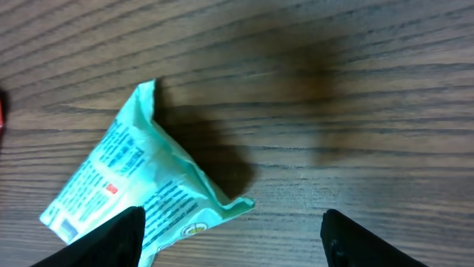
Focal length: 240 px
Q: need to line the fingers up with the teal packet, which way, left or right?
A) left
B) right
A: A)
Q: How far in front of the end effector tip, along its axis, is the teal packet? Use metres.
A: 0.02 meters
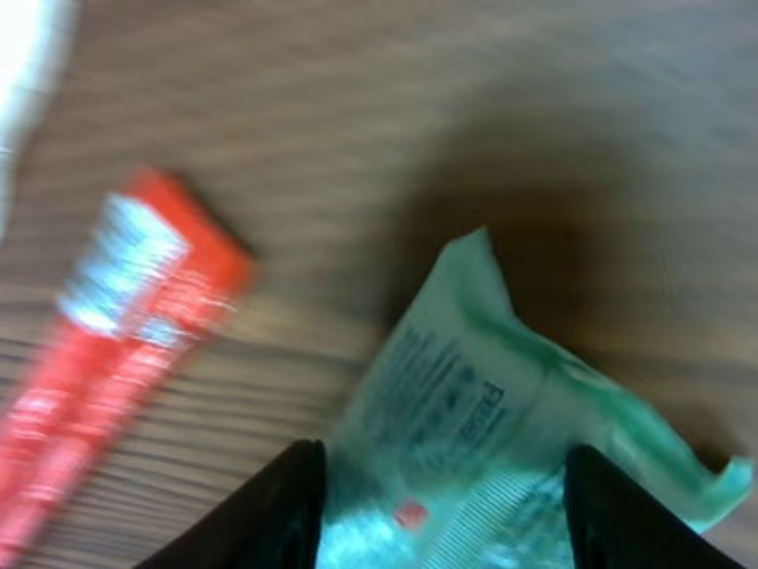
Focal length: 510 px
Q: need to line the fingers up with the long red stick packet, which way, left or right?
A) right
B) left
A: B)
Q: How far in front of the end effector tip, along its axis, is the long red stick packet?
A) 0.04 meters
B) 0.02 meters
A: A)
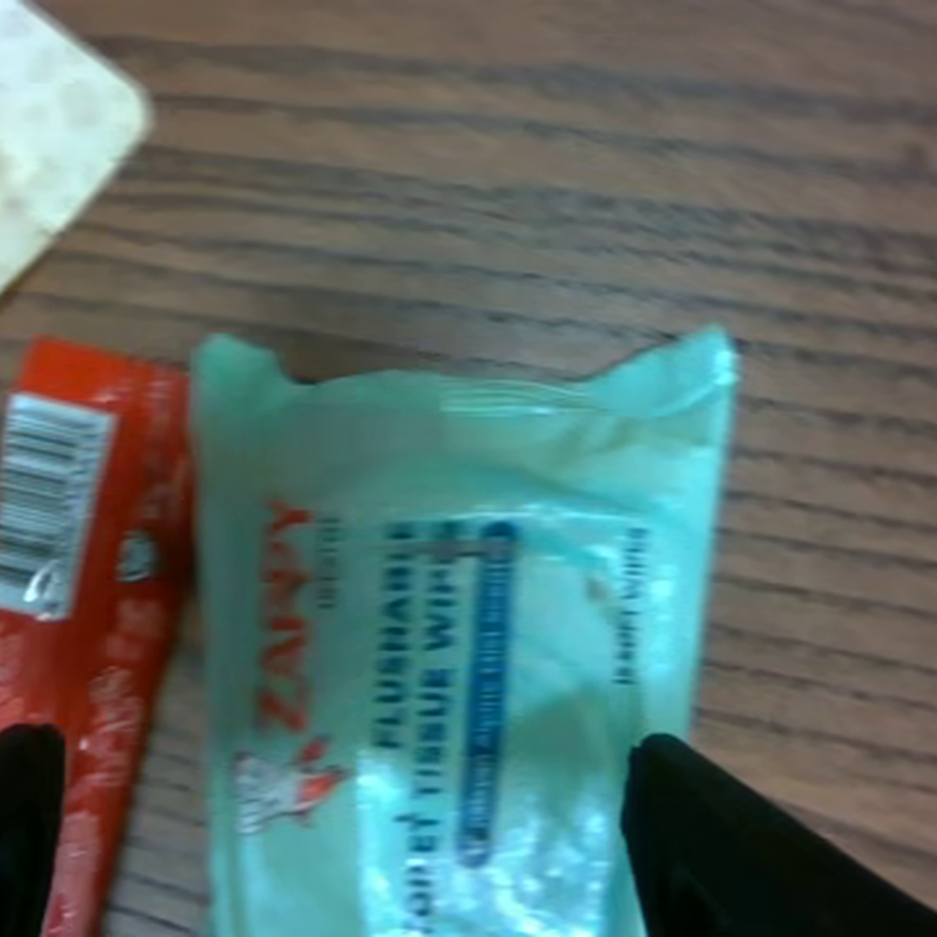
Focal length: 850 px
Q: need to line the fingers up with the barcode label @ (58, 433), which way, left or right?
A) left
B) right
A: A)
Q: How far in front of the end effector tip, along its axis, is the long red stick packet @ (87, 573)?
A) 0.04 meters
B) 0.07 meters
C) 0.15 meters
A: A)
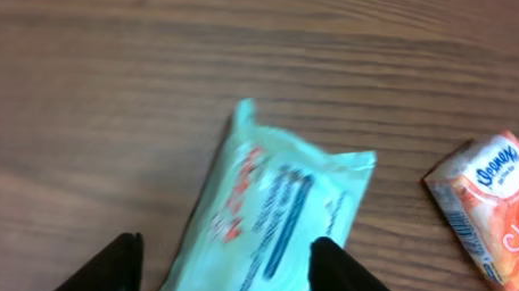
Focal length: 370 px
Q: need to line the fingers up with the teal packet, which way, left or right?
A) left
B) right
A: B)
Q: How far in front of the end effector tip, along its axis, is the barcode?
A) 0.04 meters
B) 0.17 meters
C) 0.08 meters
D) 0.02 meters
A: C)
